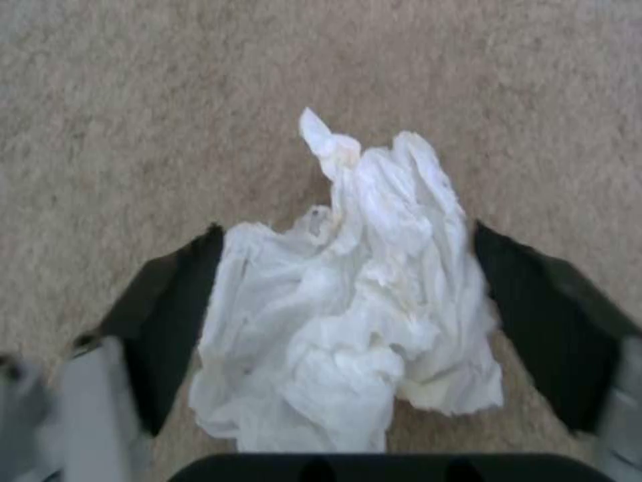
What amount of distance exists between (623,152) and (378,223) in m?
0.112

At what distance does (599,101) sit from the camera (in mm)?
147

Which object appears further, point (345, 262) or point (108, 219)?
point (108, 219)

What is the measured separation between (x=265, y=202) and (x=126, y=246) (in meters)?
0.067

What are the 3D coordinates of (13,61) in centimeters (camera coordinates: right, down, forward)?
(-18.0, -7.9, 19.0)

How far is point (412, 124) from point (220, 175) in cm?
9.3

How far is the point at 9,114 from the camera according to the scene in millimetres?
179

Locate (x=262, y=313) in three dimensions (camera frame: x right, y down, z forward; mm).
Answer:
(-23, 21, 125)

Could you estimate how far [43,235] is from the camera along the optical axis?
157 mm

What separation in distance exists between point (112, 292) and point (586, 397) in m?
0.172

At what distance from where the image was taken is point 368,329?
0.345ft

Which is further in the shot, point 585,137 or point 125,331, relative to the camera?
point 585,137

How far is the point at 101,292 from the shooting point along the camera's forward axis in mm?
145

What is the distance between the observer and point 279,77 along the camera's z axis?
0.168m

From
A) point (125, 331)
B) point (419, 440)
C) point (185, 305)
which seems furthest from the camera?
point (419, 440)

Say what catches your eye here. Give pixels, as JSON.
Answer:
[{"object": "crumpled tissue", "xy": [354, 315]}]

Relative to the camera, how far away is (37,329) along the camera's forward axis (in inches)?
5.65

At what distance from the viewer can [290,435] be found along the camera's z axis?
105 mm
